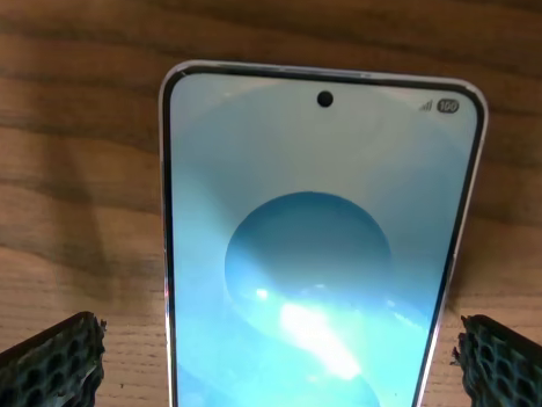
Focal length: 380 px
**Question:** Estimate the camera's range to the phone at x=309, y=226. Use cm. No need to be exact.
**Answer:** The camera is 9 cm from the phone at x=309, y=226.

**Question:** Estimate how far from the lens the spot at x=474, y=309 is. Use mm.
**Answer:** Roughly 104 mm.

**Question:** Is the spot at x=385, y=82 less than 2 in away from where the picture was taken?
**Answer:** no

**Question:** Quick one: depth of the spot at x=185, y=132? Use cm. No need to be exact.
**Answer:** Somewhere near 9 cm.

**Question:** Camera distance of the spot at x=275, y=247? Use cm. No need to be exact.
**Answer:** Looks like 9 cm.

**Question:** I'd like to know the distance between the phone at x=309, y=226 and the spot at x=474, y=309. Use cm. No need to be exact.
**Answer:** Looks like 6 cm.

